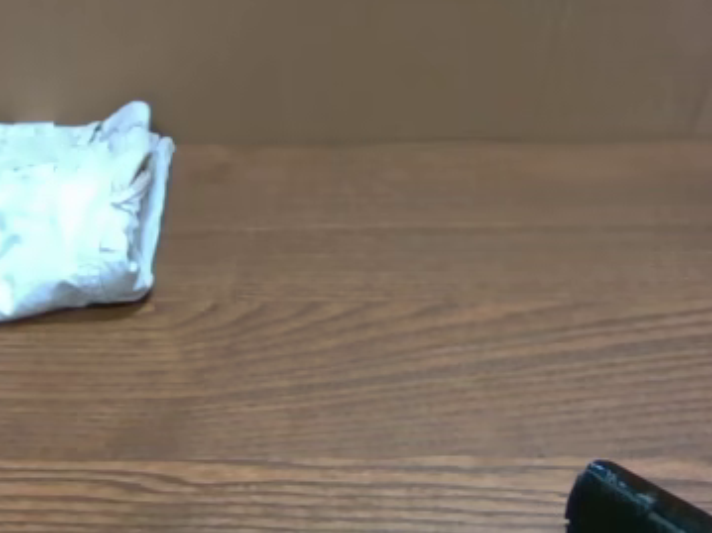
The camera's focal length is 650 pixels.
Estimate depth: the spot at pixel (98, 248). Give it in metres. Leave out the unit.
0.361
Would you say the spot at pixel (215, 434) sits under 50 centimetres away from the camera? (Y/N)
Y
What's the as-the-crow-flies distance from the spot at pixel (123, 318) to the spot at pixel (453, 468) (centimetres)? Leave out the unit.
20.6
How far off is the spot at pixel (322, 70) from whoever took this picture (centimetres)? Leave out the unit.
56.3
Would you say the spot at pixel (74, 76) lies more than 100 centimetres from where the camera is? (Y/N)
N
